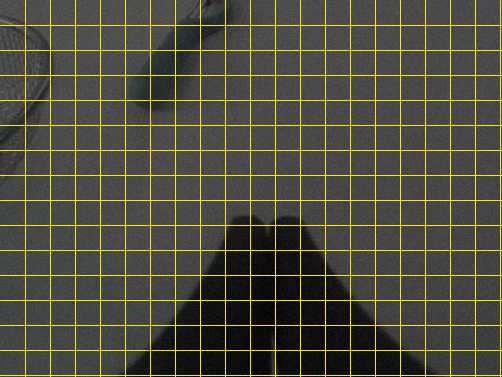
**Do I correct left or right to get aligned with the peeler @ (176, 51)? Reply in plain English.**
Left.

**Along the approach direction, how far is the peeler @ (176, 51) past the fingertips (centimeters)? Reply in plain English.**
It's 34.7 cm.

